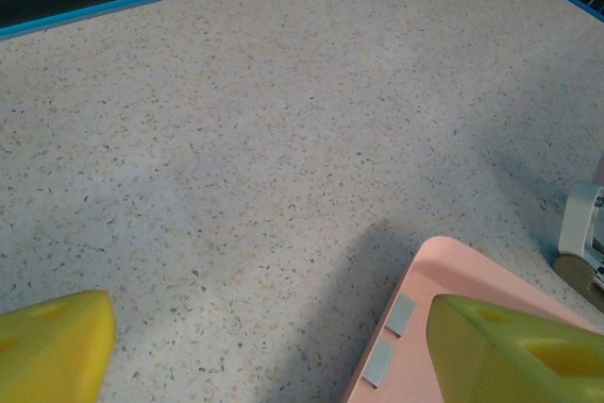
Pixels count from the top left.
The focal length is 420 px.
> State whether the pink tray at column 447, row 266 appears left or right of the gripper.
right
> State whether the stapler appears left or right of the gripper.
right
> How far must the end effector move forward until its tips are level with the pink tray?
about 0.149 m
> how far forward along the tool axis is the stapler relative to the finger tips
about 0.168 m
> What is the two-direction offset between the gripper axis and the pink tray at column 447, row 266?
right by 0.119 m and down by 0.113 m
